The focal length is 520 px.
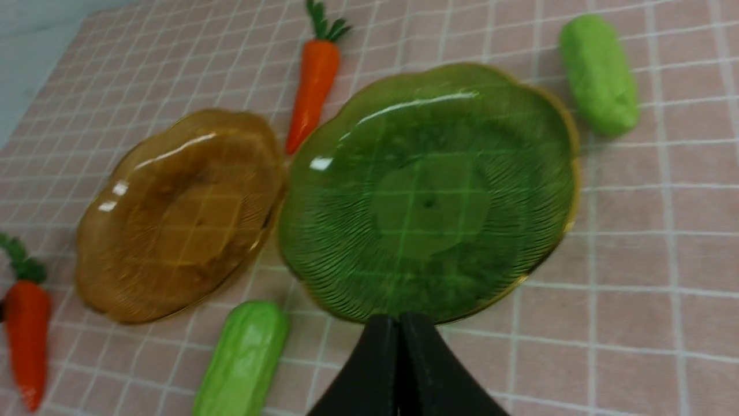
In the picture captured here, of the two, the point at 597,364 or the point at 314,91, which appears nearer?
the point at 597,364

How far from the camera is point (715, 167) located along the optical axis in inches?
12.38

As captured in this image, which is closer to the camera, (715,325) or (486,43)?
(715,325)

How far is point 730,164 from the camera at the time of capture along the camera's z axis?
311mm

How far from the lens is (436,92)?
15.95 inches

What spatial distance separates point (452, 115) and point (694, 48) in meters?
0.166

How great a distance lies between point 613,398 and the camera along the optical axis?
0.083 meters

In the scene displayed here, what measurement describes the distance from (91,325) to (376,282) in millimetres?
290

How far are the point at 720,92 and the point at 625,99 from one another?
0.206 ft

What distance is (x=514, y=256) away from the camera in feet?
1.051

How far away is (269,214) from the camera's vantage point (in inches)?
16.56

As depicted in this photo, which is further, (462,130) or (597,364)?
(462,130)

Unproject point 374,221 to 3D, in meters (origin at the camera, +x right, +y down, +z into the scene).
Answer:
(0.004, 0.006, 0.383)

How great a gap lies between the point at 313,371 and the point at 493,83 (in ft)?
0.781

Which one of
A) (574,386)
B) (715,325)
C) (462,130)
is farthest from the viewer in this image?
(462,130)

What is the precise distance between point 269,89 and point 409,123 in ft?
0.644

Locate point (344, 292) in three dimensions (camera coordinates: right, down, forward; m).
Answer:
(-0.016, 0.052, 0.347)

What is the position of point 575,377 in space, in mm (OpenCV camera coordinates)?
(36, 28, 91)

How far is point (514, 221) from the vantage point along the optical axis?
334mm

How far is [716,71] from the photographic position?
339 mm

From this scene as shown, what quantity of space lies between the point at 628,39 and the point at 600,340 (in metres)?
0.346

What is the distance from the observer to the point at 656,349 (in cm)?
28.6

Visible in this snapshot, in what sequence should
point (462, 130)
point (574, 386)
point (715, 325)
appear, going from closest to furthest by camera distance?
point (574, 386)
point (715, 325)
point (462, 130)
